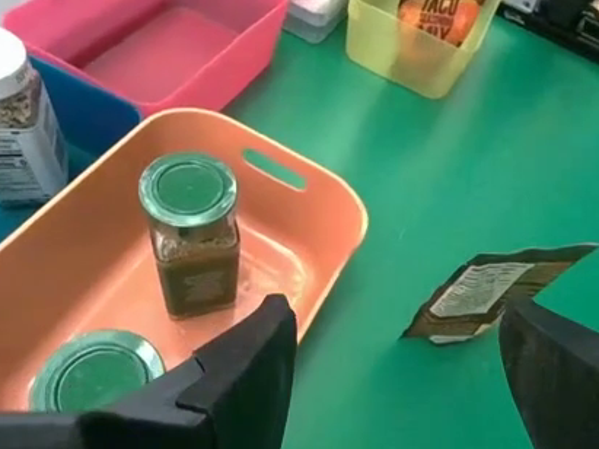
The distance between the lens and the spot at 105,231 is 11.5 inches.
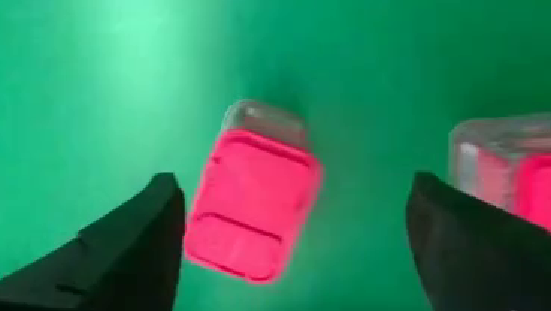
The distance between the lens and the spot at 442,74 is 11.1 inches.
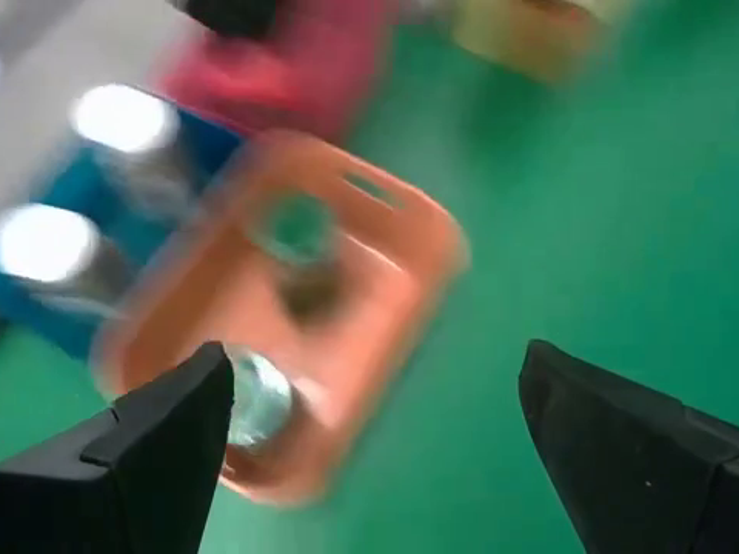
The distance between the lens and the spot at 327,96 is 15.2 inches.
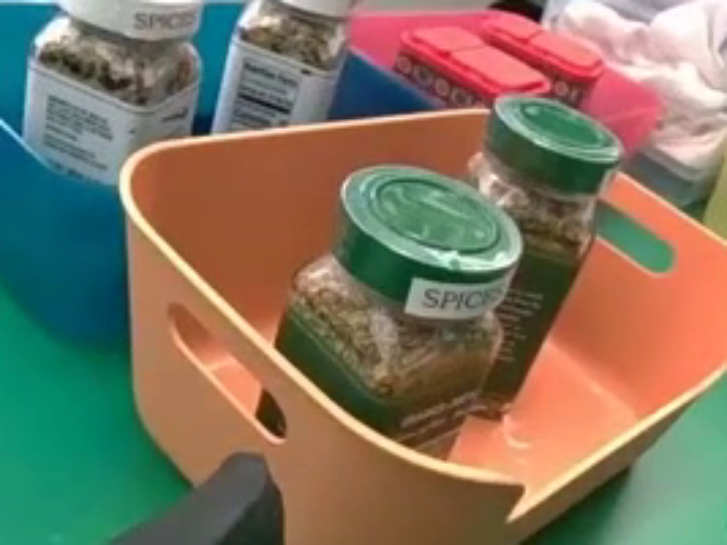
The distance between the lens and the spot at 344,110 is 16.9 inches.
